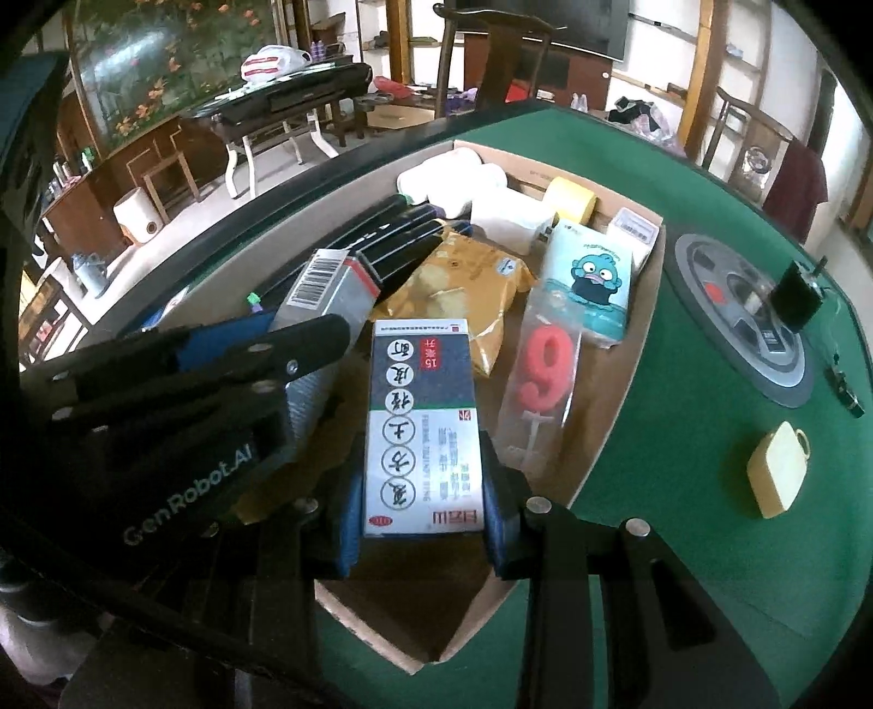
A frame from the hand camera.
The physical width of the blue-and-white box located at 422,426 comes out to 1.3 inches.
In this image, the depth of the blue cartoon creature located at 595,273 is roughly 6.5 inches.
The silver box located at 321,306 lies at roughly 5.0 inches from the camera.
The range from the camera to the crinkled yellow packet located at 459,284 is 5.9 inches.
The camera is separated from the blue-and-white box located at 422,426 by 3.9 inches.
